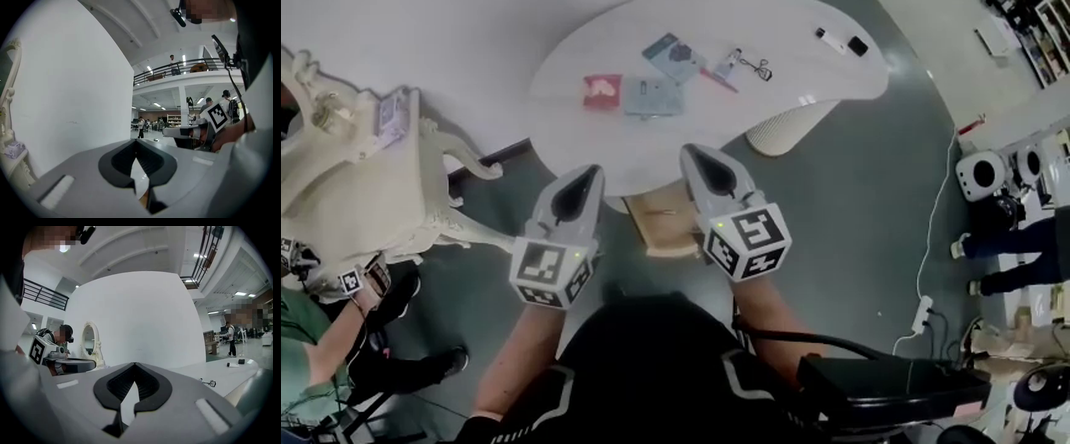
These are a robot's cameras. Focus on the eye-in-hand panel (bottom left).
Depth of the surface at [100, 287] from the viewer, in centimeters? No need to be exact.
119 cm, roughly.
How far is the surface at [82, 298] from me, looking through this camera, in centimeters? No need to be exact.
The surface at [82, 298] sits about 142 cm away.
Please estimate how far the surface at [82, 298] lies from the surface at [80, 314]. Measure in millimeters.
Around 553 mm.
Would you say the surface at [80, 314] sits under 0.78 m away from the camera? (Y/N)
N
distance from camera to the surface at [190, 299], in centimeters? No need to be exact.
Depth: 63 cm.
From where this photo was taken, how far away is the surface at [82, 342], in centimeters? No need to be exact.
It's about 113 cm away.
